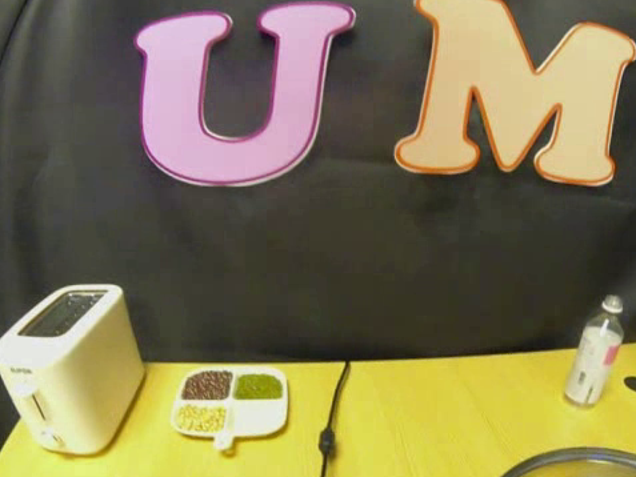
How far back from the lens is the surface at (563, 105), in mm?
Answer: 486
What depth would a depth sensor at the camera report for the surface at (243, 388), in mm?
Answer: 552
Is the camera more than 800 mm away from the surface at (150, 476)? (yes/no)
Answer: No
